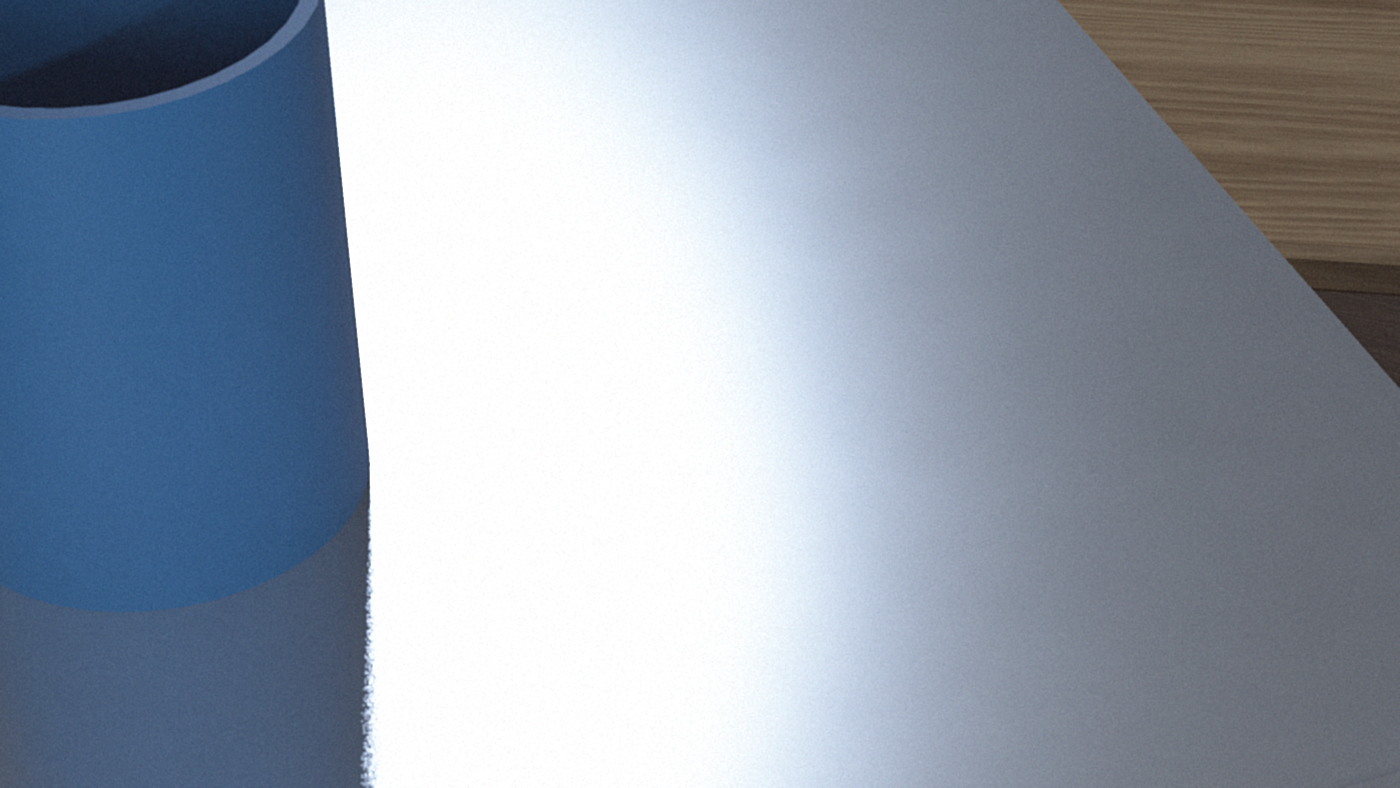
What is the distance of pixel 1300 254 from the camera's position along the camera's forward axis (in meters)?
1.853

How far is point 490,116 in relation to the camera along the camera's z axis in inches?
27.57

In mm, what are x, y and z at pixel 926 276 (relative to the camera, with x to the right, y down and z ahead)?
(42, -22, 652)

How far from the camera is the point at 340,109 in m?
0.704

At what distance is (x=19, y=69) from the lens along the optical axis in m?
0.593

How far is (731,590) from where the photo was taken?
580mm

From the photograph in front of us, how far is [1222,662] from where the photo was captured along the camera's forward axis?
56.3 centimetres

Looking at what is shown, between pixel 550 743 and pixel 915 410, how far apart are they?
10.5 centimetres

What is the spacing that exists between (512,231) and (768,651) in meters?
0.132

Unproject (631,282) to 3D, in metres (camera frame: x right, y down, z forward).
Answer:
(-0.013, -0.021, 0.653)

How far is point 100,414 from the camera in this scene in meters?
0.555

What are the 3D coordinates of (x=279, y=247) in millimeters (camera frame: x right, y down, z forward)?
(-66, -23, 553)

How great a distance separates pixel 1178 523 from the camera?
592mm

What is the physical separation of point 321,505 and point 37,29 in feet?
0.306

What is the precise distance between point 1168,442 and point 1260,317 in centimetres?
4.2

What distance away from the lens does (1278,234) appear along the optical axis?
1.860 metres

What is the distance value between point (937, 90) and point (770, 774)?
203 millimetres
